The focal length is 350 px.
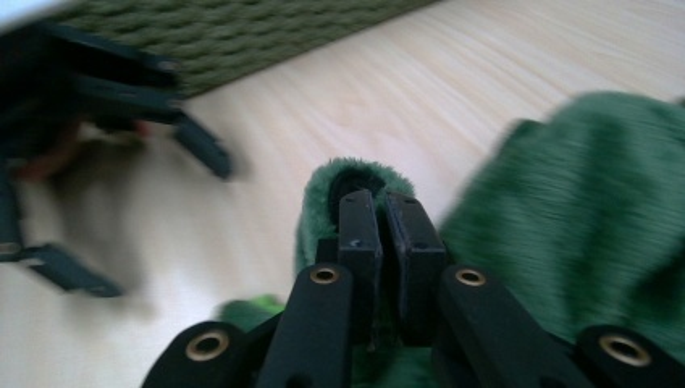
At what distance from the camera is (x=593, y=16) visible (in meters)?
0.276

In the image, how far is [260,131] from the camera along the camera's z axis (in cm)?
23.9

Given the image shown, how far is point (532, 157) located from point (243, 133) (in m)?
0.180

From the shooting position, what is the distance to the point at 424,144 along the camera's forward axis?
0.215m

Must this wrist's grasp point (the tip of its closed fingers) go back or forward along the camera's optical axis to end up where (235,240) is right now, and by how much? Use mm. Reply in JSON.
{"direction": "forward", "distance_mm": 78}

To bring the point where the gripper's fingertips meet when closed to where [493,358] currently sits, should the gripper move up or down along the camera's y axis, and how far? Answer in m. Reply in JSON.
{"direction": "down", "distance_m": 0.017}

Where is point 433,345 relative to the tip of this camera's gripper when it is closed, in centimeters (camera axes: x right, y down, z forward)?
(1.1, 2.6, -3.8)

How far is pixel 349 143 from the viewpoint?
223 mm

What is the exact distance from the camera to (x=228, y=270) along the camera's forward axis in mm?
180

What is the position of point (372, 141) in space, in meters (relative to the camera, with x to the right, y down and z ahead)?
(0.019, -0.033, 0.221)

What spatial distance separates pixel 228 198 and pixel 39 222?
0.393ft

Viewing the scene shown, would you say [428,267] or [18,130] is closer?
[428,267]

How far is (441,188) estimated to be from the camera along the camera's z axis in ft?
0.638

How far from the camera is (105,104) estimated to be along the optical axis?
173 millimetres

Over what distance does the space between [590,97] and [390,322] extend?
119 mm

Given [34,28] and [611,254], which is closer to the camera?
[611,254]

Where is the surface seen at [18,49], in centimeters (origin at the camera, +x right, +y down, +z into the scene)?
(-14.2, -6.3, 15.3)

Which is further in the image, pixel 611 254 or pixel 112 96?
pixel 112 96

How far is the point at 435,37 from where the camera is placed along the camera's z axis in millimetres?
282

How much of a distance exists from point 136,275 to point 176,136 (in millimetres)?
78

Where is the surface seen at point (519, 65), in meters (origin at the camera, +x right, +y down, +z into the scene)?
(0.127, -0.092, 0.250)

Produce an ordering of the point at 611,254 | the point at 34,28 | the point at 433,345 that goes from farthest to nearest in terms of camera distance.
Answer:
1. the point at 34,28
2. the point at 611,254
3. the point at 433,345

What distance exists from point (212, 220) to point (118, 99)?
77 mm

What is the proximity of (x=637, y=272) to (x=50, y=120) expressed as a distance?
0.813 ft

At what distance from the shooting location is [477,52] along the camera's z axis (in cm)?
26.5

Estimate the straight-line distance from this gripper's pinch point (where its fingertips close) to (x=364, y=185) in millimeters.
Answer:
17

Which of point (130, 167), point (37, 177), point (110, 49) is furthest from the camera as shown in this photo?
point (130, 167)
